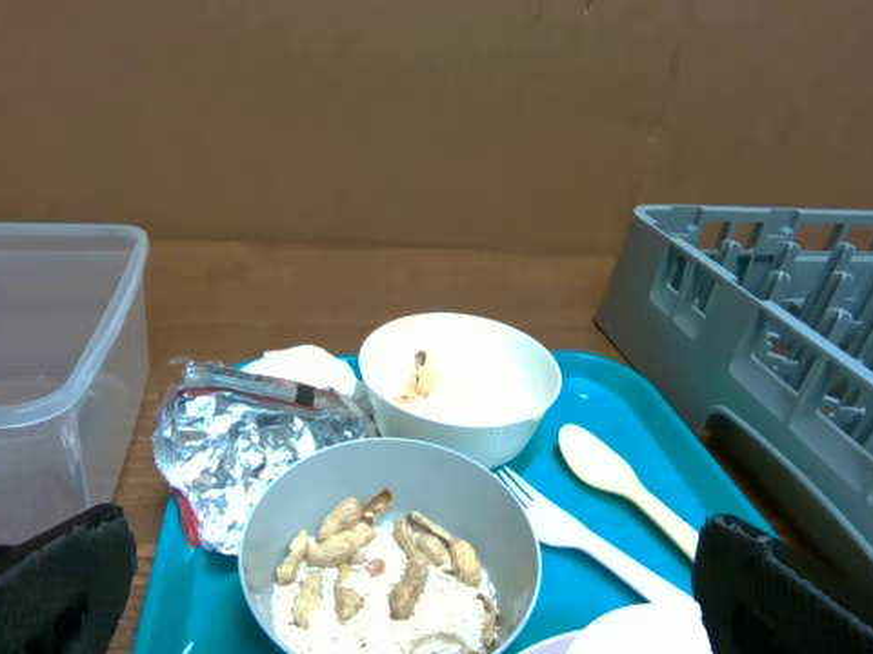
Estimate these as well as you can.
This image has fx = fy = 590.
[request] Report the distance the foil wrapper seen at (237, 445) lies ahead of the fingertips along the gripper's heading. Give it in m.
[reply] Approx. 0.164 m
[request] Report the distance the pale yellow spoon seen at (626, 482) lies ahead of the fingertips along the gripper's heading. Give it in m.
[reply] Approx. 0.187 m
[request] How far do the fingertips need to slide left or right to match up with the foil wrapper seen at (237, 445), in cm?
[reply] 8.7 cm left
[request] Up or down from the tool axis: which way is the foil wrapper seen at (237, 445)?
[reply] Down
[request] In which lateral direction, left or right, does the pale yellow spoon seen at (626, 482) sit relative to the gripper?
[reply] Right
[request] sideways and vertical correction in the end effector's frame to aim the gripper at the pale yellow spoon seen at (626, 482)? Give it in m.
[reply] 0.118 m right and 0.149 m down
